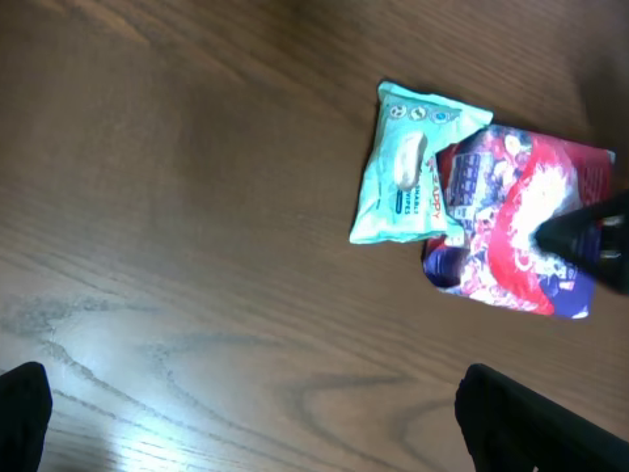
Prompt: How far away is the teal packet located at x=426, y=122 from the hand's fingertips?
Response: 11.9 inches

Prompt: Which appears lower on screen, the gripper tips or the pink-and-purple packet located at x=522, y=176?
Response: The gripper tips

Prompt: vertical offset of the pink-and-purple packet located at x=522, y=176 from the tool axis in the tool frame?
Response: Down 0.9 inches

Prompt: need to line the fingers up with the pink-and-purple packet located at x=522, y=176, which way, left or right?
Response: Right

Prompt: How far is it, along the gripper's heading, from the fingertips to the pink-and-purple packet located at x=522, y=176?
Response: 8.9 inches

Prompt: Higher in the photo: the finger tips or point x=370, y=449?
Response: The finger tips

